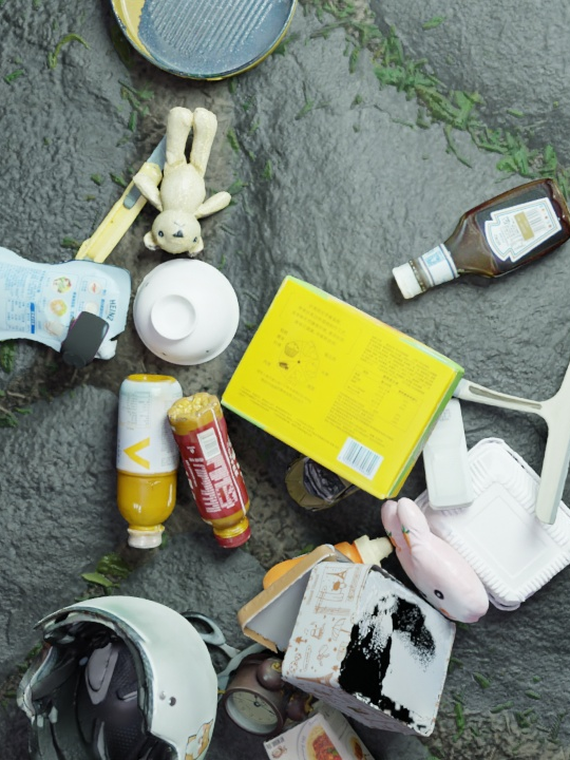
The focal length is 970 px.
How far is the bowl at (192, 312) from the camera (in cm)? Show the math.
Edge pixels: (185, 258), (185, 366)
Actual span: about 11.7 cm
Span in the image = 366 - 258 = 108 px
Depth = focal length * actual span / span in the image = 970 * 11.7 / 108 = 105.1 cm
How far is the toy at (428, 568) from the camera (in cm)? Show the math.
Edge pixels: (381, 506), (480, 619)
Actual span: about 16.3 cm
Span in the image = sqrt((480 - 381)^2 + (619 - 506)^2) = 150 px
Depth = focal length * actual span / span in the image = 970 * 16.3 / 150 = 105.4 cm
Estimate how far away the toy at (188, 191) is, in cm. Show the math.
Edge pixels: (171, 109), (195, 256)
Actual span: about 15.8 cm
Span in the image = sqrt((195 - 171)^2 + (256 - 109)^2) = 149 px
Depth = focal length * actual span / span in the image = 970 * 15.8 / 149 = 102.9 cm
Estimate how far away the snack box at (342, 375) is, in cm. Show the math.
Edge pixels: (250, 341), (427, 436)
Actual span: about 21.1 cm
Span in the image = sqrt((427 - 250)^2 + (436 - 341)^2) = 201 px
Depth = focal length * actual span / span in the image = 970 * 21.1 / 201 = 101.8 cm
